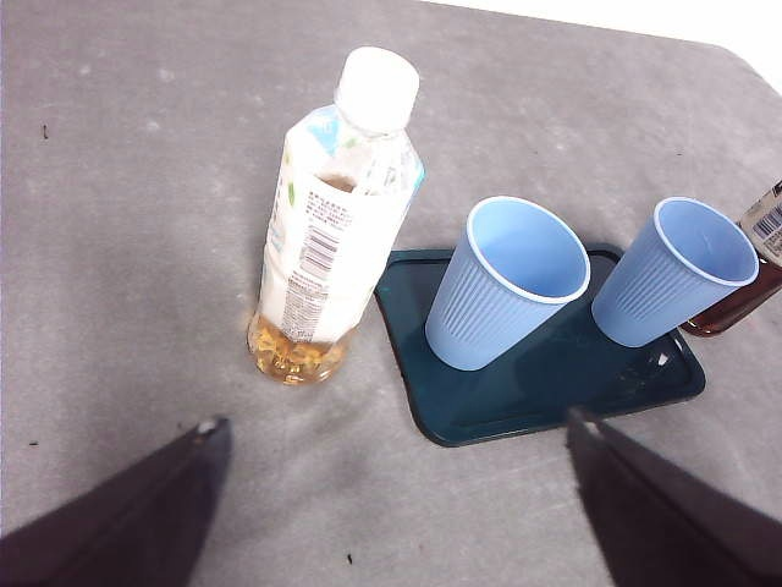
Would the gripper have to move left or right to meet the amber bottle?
Going by the photo, left.
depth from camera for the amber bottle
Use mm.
Approximately 254 mm.
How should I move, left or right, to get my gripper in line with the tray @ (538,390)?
Looks like right.
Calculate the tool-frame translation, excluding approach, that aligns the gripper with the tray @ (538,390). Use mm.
Go 100 mm to the right and 137 mm down.
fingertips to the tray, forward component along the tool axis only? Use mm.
About 252 mm.
